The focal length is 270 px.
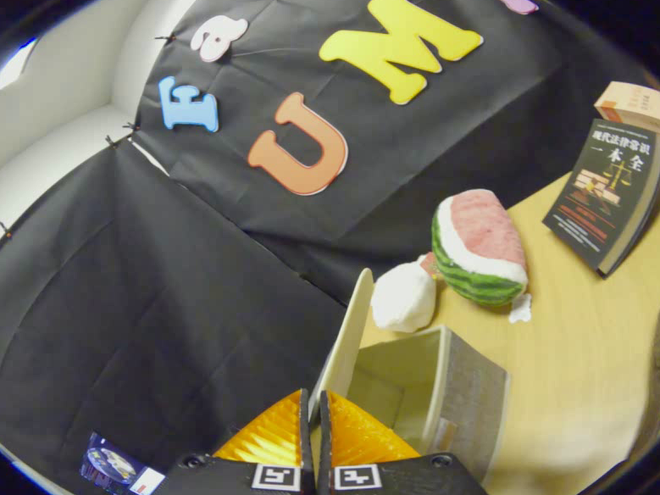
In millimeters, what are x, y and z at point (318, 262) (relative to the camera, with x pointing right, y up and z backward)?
(-45, -64, -1032)

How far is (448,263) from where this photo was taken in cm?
43.7

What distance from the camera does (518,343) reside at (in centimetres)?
30.9

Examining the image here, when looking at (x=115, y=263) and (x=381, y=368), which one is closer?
(x=381, y=368)

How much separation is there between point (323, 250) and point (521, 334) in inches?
29.66

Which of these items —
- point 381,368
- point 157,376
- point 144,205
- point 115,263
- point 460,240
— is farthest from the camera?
point 144,205

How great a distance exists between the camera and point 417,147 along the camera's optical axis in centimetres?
64.0

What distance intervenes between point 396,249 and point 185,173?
903 mm

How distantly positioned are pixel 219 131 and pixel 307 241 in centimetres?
57.4

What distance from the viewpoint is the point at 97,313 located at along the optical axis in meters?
0.667

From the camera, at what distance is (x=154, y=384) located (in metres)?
0.662

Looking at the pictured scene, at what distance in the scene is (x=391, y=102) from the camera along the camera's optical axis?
0.593 m

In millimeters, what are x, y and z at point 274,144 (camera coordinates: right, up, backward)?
(-172, 379, -802)

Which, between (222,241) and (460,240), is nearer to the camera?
(460,240)

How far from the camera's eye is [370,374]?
0.356 m

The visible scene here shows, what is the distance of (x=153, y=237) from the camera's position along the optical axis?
87.4 cm

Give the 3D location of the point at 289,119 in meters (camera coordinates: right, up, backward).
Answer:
(-0.119, 0.443, -0.732)

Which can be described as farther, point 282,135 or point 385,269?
point 385,269

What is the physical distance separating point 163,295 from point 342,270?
0.665m

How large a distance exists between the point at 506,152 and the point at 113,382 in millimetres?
1427

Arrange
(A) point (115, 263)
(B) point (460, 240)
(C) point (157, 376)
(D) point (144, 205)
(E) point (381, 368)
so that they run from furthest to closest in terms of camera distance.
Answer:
(D) point (144, 205), (A) point (115, 263), (C) point (157, 376), (B) point (460, 240), (E) point (381, 368)

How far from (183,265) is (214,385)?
0.498 meters

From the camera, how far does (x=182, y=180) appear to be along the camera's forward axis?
1011mm
